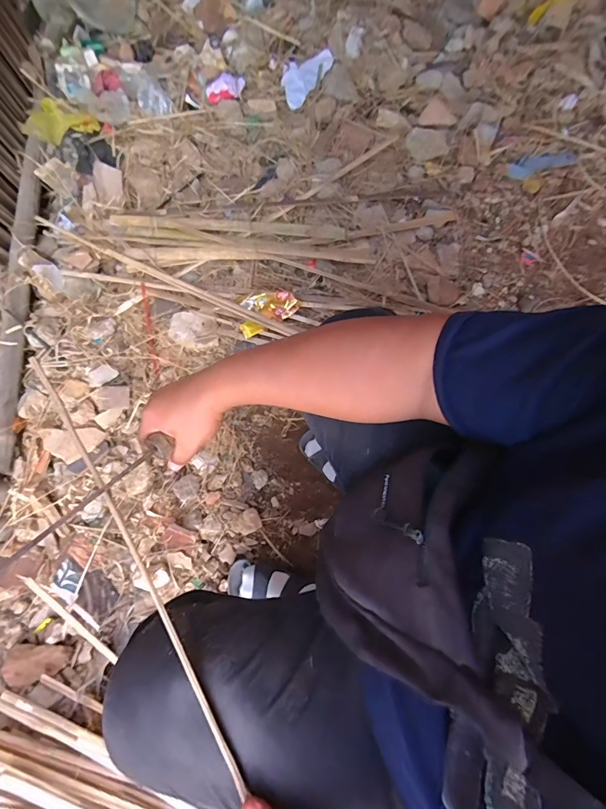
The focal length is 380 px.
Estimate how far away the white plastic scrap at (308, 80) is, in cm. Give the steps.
Opposite edges: (329, 49), (287, 104)
True size ~ 18.7 cm
Apparent size = sqrt((329 - 287)**2 + (104 - 49)**2) = 69 px
Distance from the camera = focal length * true size / apparent size = 380 * 18.7 / 69 = 103.0 cm
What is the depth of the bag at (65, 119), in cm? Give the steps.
Opposite edges: (35, 106), (97, 133)
True size ~ 17.9 cm
Apparent size = sqrt((97 - 35)**2 + (133 - 106)**2) = 68 px
Distance from the camera = focal length * true size / apparent size = 380 * 17.9 / 68 = 100.0 cm
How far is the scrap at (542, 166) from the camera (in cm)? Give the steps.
Opposite edges: (507, 176), (575, 154)
True size ~ 18.0 cm
Apparent size = sqrt((575 - 507)**2 + (176 - 154)**2) = 71 px
Distance from the camera = focal length * true size / apparent size = 380 * 18.0 / 71 = 96.3 cm
